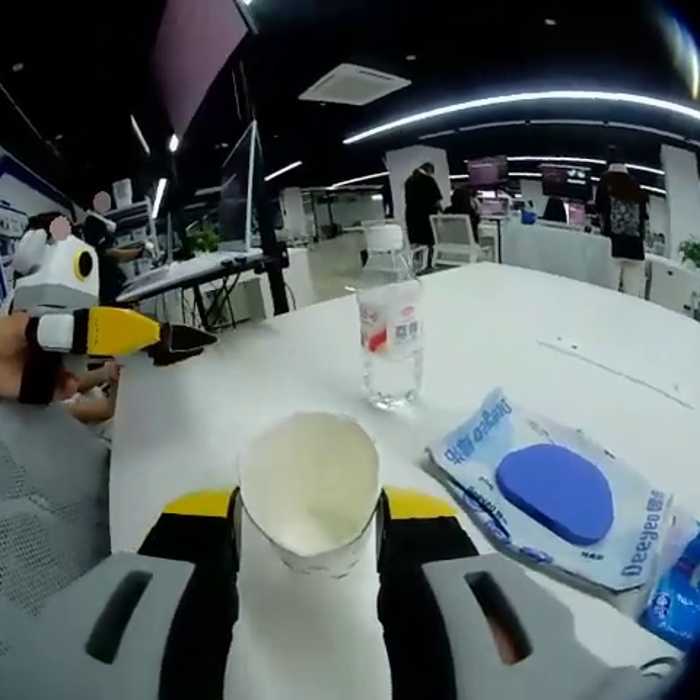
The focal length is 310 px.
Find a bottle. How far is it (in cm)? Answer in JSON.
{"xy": [390, 290], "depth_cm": 24.5}
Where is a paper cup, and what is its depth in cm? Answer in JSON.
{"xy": [318, 503], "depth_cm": 10.3}
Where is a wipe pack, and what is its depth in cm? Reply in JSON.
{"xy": [493, 467], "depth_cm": 19.5}
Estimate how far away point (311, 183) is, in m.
4.750
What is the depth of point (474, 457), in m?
0.208
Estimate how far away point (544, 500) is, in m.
0.147
